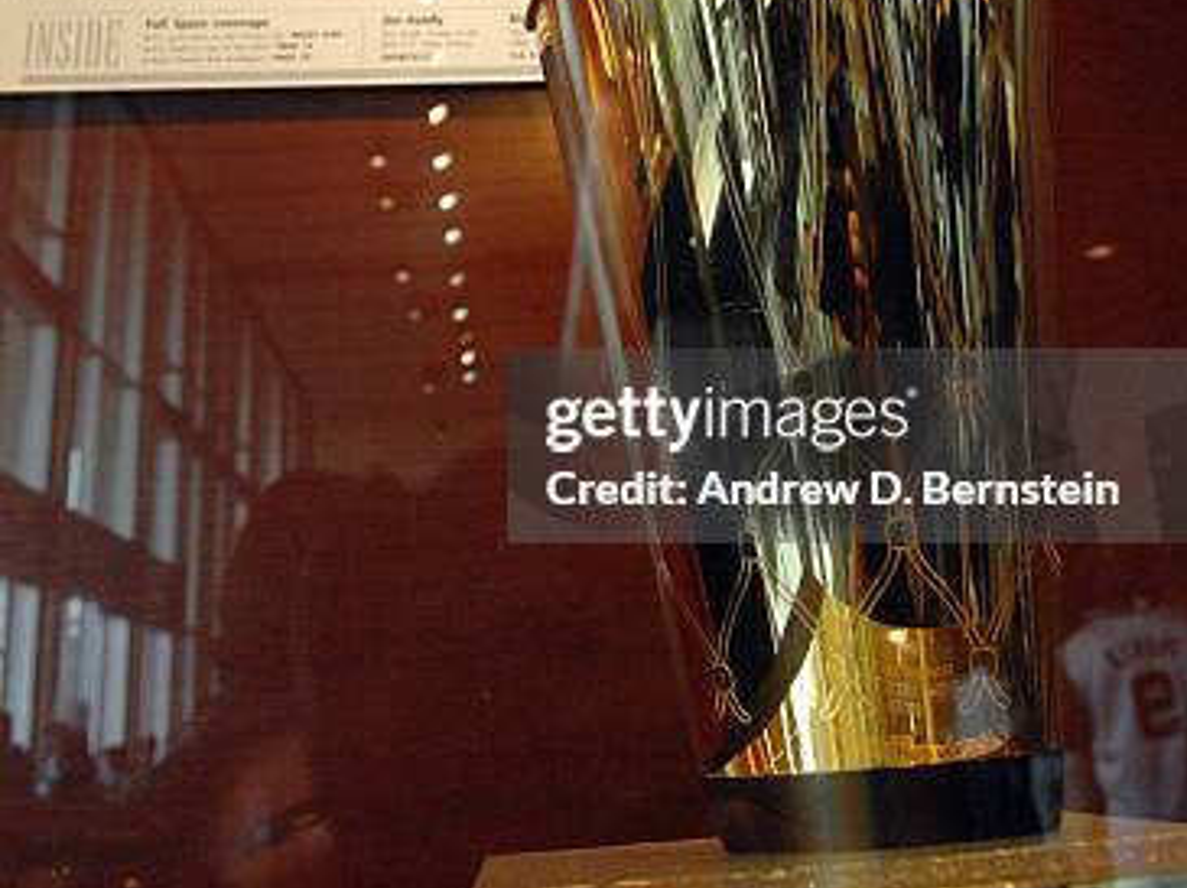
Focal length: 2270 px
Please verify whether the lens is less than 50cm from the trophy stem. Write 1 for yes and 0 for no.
0
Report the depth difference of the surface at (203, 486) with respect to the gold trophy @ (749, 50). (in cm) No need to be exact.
18cm.
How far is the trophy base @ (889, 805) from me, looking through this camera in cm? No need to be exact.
82cm.
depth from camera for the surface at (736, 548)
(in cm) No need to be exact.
87cm.
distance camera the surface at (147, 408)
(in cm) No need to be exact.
104cm.
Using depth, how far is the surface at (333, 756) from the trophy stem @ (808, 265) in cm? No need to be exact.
39cm.
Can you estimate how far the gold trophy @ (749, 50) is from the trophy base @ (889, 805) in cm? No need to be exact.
29cm.
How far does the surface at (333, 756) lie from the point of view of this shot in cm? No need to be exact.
108cm.
